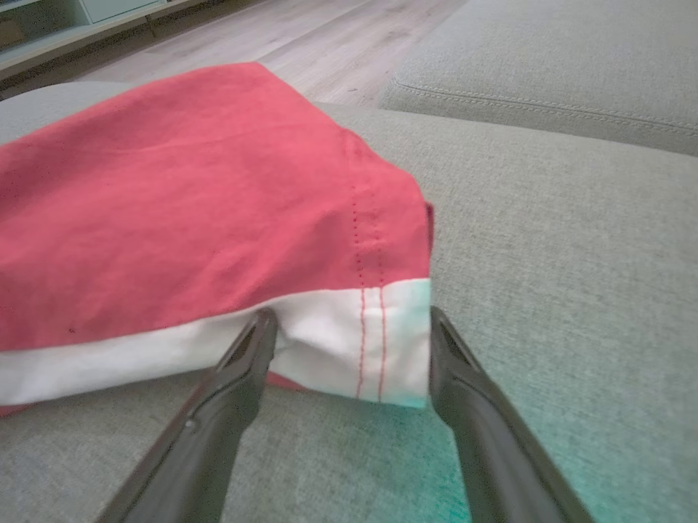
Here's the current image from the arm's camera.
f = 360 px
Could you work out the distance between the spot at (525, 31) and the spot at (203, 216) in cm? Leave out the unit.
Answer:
49.6
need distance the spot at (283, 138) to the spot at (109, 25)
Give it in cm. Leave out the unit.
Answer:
223.4
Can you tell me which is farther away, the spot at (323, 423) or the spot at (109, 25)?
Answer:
spot at (109, 25)
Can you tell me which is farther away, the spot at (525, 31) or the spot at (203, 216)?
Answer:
spot at (525, 31)
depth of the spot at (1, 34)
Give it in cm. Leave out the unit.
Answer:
149.9
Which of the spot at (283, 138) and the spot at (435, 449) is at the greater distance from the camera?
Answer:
spot at (283, 138)
